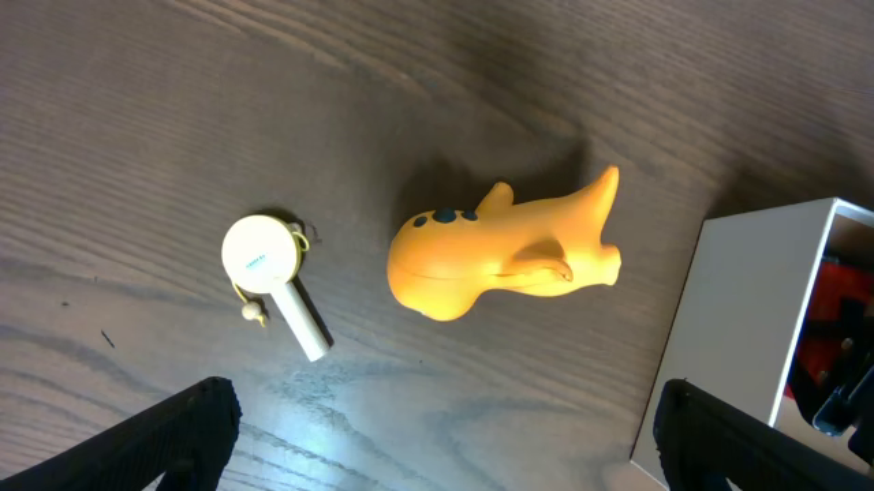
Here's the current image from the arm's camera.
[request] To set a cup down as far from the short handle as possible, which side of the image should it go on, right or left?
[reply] right
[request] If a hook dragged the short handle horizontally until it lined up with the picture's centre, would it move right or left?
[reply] right
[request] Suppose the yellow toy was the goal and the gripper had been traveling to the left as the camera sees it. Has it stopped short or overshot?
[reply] overshot
